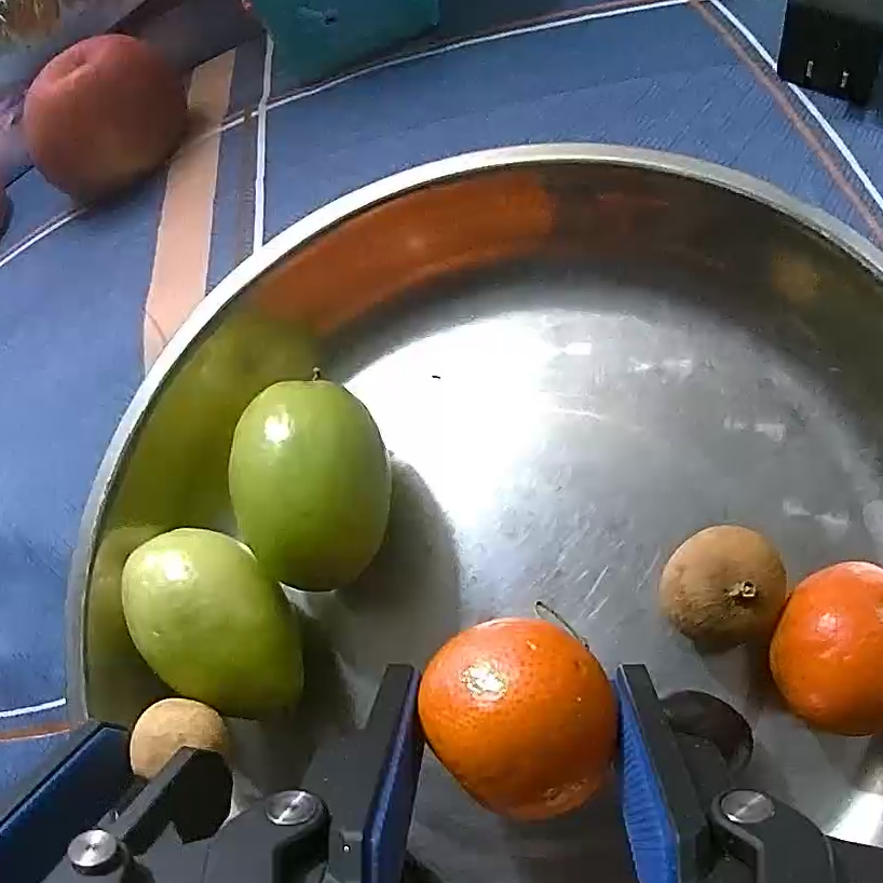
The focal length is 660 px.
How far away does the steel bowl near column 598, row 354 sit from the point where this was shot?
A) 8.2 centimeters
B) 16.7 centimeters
B
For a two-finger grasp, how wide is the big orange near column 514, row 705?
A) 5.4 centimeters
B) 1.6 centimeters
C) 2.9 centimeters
C
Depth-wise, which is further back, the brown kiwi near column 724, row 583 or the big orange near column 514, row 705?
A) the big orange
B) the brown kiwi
B
